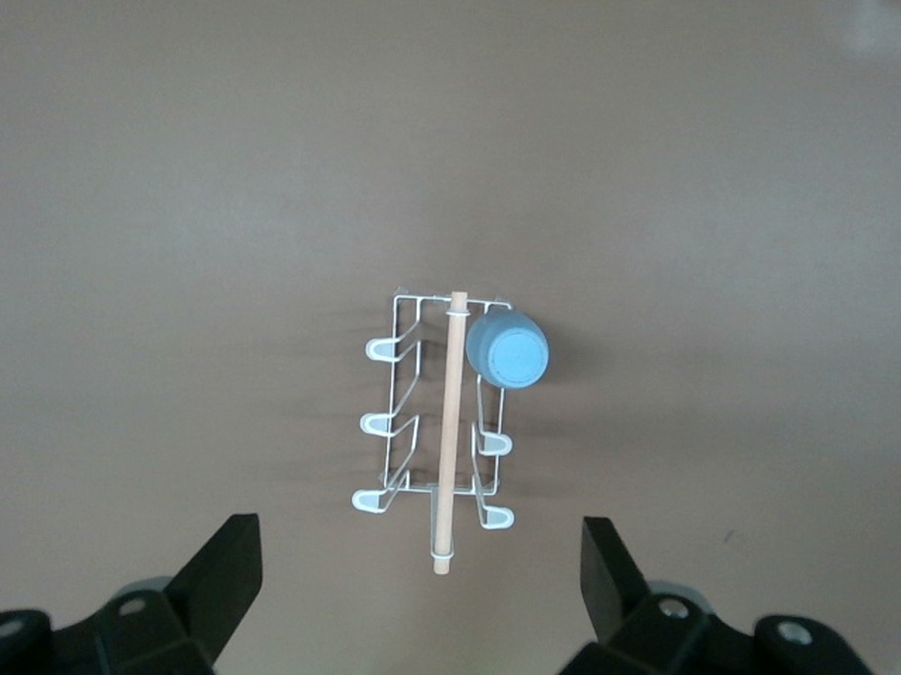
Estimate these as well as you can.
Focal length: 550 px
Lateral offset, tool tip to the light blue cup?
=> right 56 mm
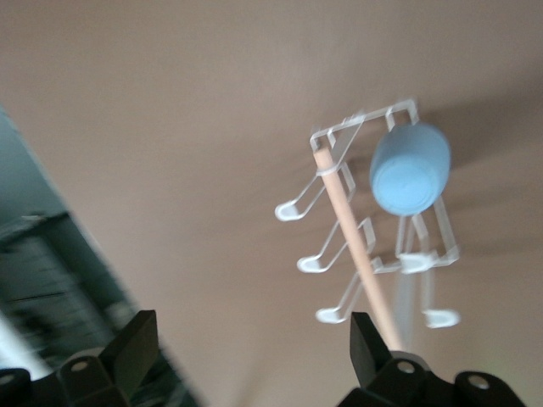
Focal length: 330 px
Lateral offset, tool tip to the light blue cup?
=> right 117 mm
